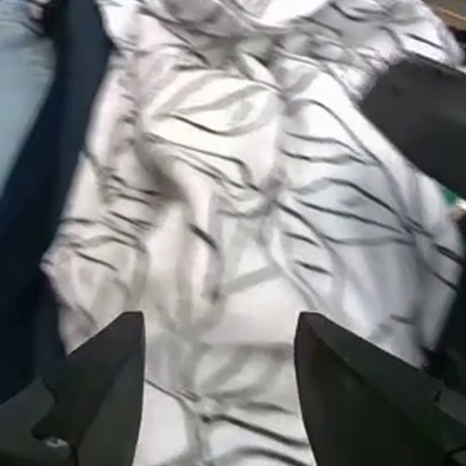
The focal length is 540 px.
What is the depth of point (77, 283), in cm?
17.4
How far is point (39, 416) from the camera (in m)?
0.06
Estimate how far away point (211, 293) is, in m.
0.16
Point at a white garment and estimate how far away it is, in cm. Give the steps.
Pixel: (254, 214)
Endpoints: (71, 197), (460, 263)
Span in the image = sqrt((460 - 71)^2 + (263 - 197)^2) = 395 px
Real span ≈ 13.9 cm
Depth = focal length * real span / span in the image = 540 * 13.9 / 395 = 19.0 cm
